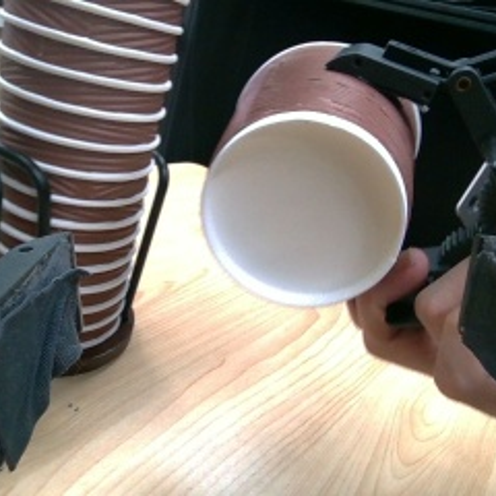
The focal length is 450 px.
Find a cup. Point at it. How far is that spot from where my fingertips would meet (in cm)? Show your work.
Where the fingertips would meet: pixel (263, 277), depth ≈ 11.4 cm
Cup: pixel (306, 201), depth ≈ 13.2 cm
Ahead = object depth - fingertip depth = 13.2 - 11.4 = 1.8 cm
Right of the fingertips ≈ 1.4 cm
Down from the fingertips ≈ -2.1 cm
Distance = √(ahead² + right² + down²) = √(1.8² + 1.4² + (-2.1)²) = 3.1 cm
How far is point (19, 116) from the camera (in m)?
0.214
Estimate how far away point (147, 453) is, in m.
0.238
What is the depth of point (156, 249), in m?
0.442
